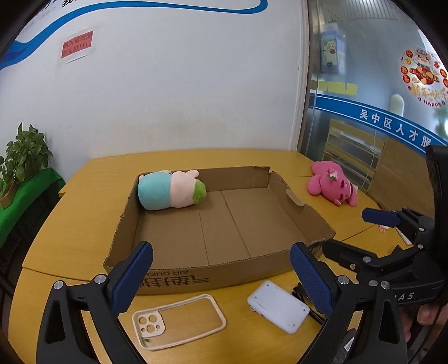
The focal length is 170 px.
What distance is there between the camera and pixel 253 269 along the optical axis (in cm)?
27.4

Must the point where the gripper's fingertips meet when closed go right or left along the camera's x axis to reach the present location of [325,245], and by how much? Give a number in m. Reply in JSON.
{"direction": "right", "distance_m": 0.092}

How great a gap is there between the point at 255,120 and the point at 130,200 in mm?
875

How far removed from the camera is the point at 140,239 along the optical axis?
0.364 m

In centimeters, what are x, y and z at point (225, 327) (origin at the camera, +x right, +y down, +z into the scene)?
(0.8, 22.2, 22.1)

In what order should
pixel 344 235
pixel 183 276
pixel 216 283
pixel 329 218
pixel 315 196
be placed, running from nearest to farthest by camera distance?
pixel 183 276 → pixel 216 283 → pixel 344 235 → pixel 329 218 → pixel 315 196

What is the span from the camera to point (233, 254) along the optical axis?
356 mm

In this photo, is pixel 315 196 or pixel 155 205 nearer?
pixel 155 205

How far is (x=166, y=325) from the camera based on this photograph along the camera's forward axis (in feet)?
0.698

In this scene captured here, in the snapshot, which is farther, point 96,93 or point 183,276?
point 96,93

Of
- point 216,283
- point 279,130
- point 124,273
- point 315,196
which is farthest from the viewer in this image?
point 279,130

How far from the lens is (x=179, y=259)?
0.332 meters

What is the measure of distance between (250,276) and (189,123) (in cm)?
84.6

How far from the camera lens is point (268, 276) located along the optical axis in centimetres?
31.4

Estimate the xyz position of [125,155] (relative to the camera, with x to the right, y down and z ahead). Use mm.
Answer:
(-553, -220, 869)

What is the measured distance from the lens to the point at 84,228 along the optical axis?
1.206ft

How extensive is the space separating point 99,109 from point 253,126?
36.38 inches

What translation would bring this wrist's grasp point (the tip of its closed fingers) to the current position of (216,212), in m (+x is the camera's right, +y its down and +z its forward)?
(-0.013, 0.018, 0.352)

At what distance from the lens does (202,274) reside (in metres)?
0.247

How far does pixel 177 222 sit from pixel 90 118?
2.781 ft

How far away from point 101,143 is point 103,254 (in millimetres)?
775

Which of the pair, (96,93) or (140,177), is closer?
(140,177)

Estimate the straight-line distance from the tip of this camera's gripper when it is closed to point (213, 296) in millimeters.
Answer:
211

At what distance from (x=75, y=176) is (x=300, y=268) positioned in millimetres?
956

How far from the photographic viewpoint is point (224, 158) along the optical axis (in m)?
0.871

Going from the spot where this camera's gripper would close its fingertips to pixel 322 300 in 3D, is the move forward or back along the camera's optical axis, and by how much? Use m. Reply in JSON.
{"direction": "back", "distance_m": 0.069}

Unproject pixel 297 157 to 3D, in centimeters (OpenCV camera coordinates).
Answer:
(48.9, -22.8, 101.2)
